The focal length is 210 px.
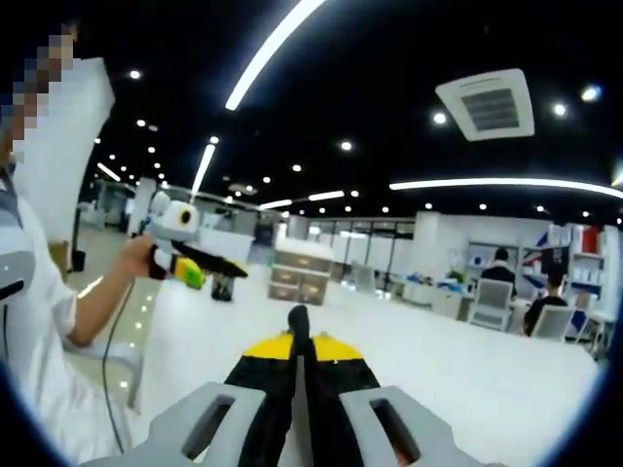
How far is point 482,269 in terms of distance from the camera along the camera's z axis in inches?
139.10

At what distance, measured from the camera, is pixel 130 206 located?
5219 mm

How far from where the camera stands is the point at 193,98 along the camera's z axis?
2144 millimetres

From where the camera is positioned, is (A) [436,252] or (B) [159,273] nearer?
(B) [159,273]

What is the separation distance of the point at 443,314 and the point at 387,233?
146.90 inches

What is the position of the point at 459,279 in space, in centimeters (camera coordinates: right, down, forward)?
(226.4, 57.3, 240.5)

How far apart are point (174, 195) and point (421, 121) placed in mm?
6518

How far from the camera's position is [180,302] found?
523mm

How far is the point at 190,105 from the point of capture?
7.553 ft

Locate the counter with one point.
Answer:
(467, 370)

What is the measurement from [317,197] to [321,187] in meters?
0.312

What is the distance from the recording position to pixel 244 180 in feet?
18.178

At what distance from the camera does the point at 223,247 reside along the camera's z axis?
1.307 meters

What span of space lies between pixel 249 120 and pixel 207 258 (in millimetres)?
3289

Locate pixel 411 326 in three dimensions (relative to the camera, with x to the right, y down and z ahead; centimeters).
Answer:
(40.7, 33.3, 68.3)

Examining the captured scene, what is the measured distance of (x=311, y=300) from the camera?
80.7cm

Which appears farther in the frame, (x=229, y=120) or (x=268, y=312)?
(x=229, y=120)

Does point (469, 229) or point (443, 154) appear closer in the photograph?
point (443, 154)

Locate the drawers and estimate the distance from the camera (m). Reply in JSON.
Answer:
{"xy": [300, 272], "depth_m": 0.794}
